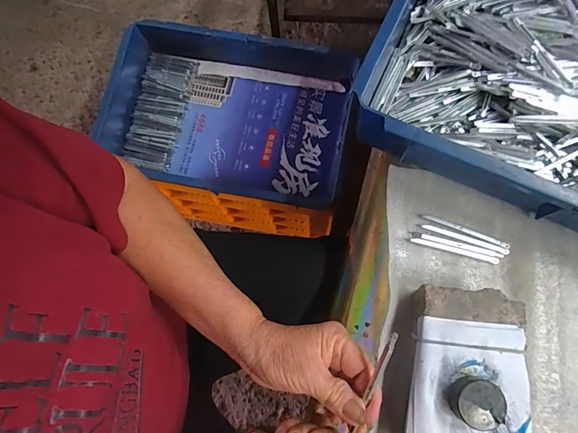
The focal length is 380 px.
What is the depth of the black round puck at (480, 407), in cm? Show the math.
Endpoints: (447, 403), (507, 403)
Physical span ≈ 4.8 cm
Span in the image = 507 - 447 = 60 px
Distance from the camera = focal length * physical span / span in the image = 380 * 4.8 / 60 = 30.4 cm
